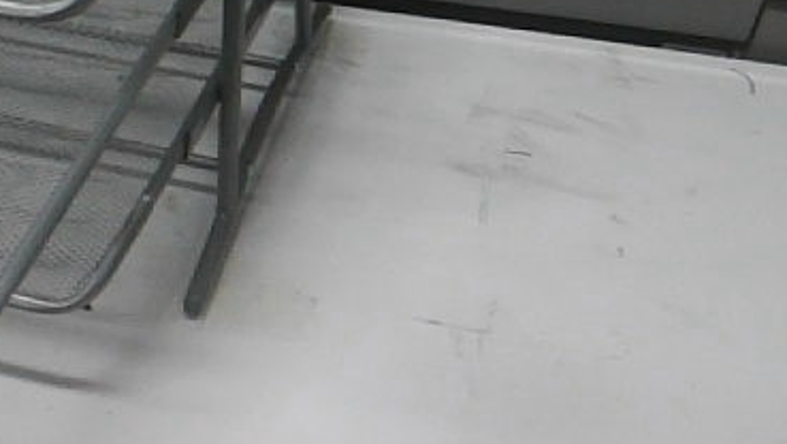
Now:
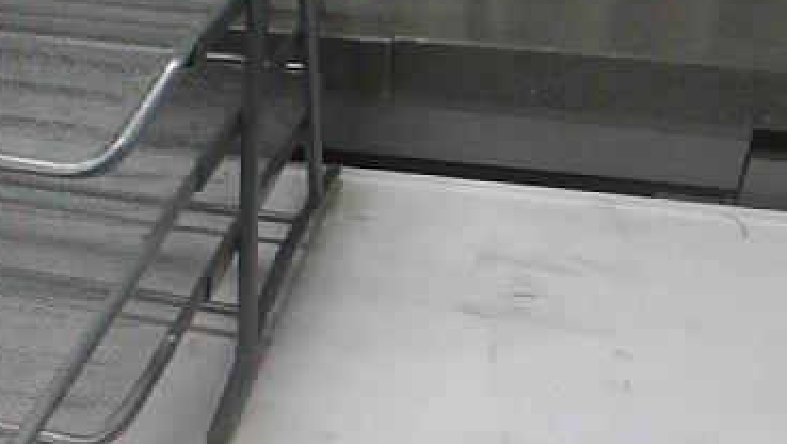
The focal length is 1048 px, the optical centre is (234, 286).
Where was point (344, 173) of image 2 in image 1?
[335, 13]
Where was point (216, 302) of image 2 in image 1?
[196, 155]
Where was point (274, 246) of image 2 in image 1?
[258, 93]
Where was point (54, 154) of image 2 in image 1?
out of view
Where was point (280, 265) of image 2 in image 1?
[264, 115]
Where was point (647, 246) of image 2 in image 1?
[649, 101]
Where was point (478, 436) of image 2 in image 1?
[465, 302]
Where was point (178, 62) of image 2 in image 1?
out of view
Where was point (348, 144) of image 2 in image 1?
out of view
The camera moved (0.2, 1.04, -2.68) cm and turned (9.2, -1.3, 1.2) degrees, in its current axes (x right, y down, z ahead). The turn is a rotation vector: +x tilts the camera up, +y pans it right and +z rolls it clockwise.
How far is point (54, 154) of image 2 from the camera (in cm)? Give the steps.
Match in image 1: out of view, so can't triangulate
Estimated depth: about 40.1 cm
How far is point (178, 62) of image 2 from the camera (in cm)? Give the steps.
Match in image 1: out of view, so can't triangulate
Estimated depth: about 40.9 cm
